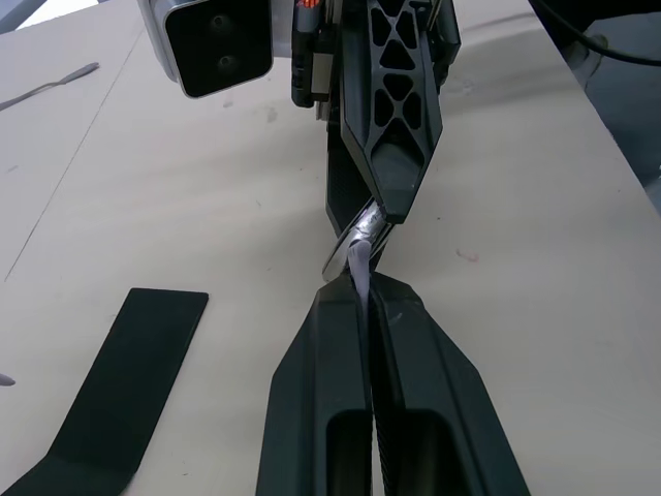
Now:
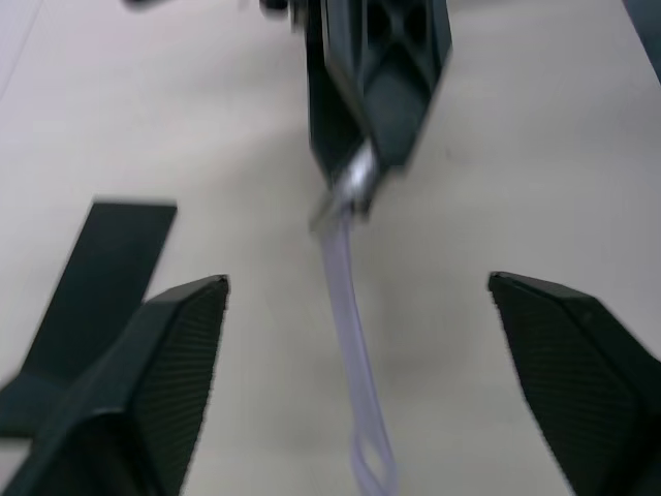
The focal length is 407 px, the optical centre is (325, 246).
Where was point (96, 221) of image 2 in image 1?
[132, 306]
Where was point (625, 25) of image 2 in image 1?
[599, 143]
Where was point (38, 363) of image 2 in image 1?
[65, 448]
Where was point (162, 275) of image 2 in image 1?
[192, 361]
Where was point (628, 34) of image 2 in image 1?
[603, 150]
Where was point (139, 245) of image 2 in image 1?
[172, 332]
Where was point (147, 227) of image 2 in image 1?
[179, 315]
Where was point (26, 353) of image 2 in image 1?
[53, 438]
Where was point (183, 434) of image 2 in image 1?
on the gripper
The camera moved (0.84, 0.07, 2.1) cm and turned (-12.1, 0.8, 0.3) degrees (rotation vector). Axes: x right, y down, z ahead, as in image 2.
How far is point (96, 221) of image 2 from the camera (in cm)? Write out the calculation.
Same point in image 1: (132, 306)
Lens distortion: small
Corrected for the turn = (132, 306) rotated by (12.1, -0.8, -0.3) degrees = (127, 221)
Disparity in x = 127 - 96 = 31 px
Pixels from centre = 127 - 325 = -198 px
Depth = (focal length * move right - pixels from centre * move ahead) / disparity = (407 * 0.84 - (-198) * 2.1) / 31 = (341.88 - (-415.8)) / 31 = 757.68 / 31 = 24.4 cm
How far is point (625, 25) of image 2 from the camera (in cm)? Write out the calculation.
Same point in image 1: (599, 143)
Lens distortion: too large to triangulate
Depth by eye ~ 20.5 cm
